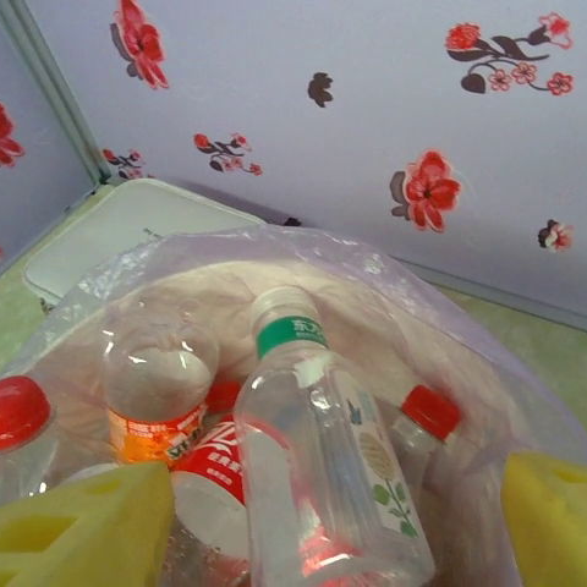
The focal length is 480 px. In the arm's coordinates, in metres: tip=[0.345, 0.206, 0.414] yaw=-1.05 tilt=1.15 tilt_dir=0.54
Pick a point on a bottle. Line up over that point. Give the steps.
Bottle: pixel (333, 520)
Going straight down, the gripper lands at: (354, 579)
Offset right in the picture ≈ -0.007 m
Offset up in the picture ≈ 0.019 m
Picture right, in the arm's axes = (cos(yaw), sin(yaw)) = (cos(-1.05), sin(-1.05)) = (0.498, -0.867)
Picture up, in the arm's axes = (-sin(yaw), cos(yaw)) = (0.867, 0.498)
Move = offset right * picture right + offset up * picture up = -0.007 * (0.498, -0.867) + 0.019 * (0.867, 0.498) = (0.013, 0.016) m
Goal = tip + move = (0.345, 0.206) + (0.013, 0.016) = (0.358, 0.222) m
Distance to move = sqrt(0.013^2 + 0.016^2) = 0.021 m
Lined up before the move (within 0.02 m)? 0.021 >= 0.02, so no
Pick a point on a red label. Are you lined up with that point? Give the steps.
Red label: pixel (214, 459)
Going straight down, the gripper lands at: (354, 579)
Offset right in the picture ≈ -0.069 m
Offset up in the picture ≈ 0.063 m
Picture right, in the arm's axes = (cos(yaw), sin(yaw)) = (cos(-1.05), sin(-1.05)) = (0.498, -0.867)
Picture up, in the arm's axes = (-sin(yaw), cos(yaw)) = (0.867, 0.498)
Move = offset right * picture right + offset up * picture up = -0.069 * (0.498, -0.867) + 0.063 * (0.867, 0.498) = (0.020, 0.091) m
Goal = tip + move = (0.345, 0.206) + (0.020, 0.091) = (0.365, 0.297) m
Distance to move = sqrt(0.020^2 + 0.091^2) = 0.093 m
Lined up (within 0.02 m)? 0.093 >= 0.02, so no
